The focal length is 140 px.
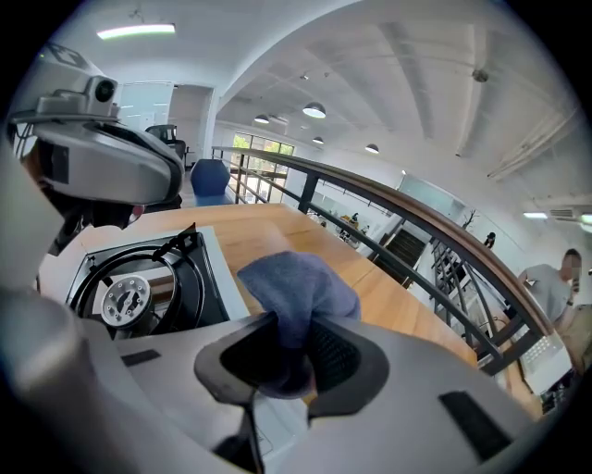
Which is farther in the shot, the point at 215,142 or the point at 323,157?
the point at 323,157

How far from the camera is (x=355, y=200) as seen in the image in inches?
228.57

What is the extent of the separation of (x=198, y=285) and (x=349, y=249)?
44.0cm

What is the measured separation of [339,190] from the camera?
20.274ft

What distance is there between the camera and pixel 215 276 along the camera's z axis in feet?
0.492

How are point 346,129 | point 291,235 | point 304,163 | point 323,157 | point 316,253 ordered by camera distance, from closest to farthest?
1. point 316,253
2. point 291,235
3. point 304,163
4. point 346,129
5. point 323,157

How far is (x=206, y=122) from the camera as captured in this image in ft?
6.999

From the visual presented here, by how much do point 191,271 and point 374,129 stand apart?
22.123 ft

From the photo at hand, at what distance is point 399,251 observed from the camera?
4244 mm

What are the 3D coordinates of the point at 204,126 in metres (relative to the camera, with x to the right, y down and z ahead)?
(-2.070, -2.623, 2.302)

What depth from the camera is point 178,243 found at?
6.45 inches

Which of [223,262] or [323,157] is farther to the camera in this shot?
[323,157]

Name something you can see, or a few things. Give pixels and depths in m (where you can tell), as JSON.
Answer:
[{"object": "cloth", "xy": [299, 282], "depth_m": 0.098}, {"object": "burner", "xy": [128, 297]}]

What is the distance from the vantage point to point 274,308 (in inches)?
3.61

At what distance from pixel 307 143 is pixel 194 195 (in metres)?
6.003

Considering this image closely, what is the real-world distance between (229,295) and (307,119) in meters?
6.608

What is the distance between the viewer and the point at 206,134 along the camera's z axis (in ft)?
7.374

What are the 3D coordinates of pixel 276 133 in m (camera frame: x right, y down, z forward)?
(-0.803, -4.398, 4.845)
